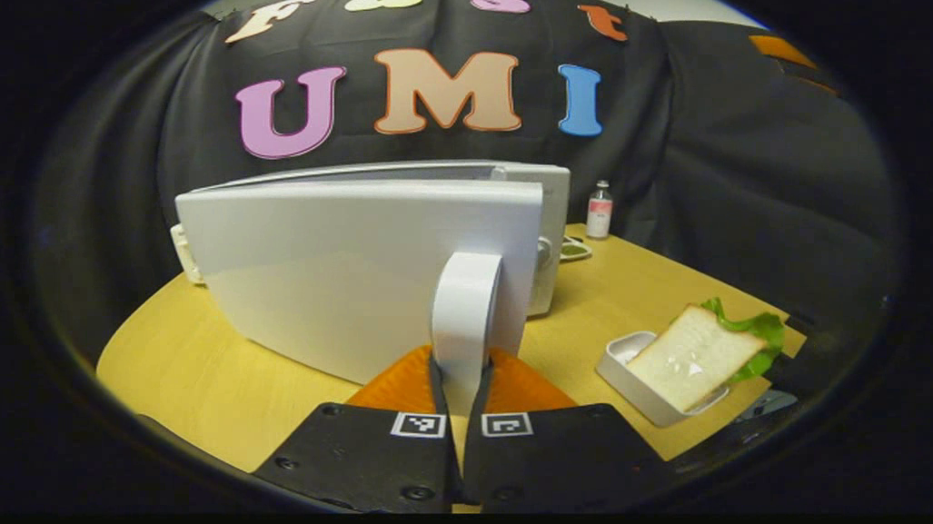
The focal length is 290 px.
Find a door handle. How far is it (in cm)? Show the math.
Location: (465, 309)
Edges: (432, 325), (490, 336)
Size in pixels = √((490 − 432)² + (336 − 325)²) = 59 px
Physical size ≈ 2.3 cm
Distance from the camera = focal length × physical size ÷ size in pixels = 290 × 2.3 ÷ 59 = 11.3 cm
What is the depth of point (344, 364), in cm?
21.1
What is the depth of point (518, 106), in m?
0.658
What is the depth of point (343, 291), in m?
0.159
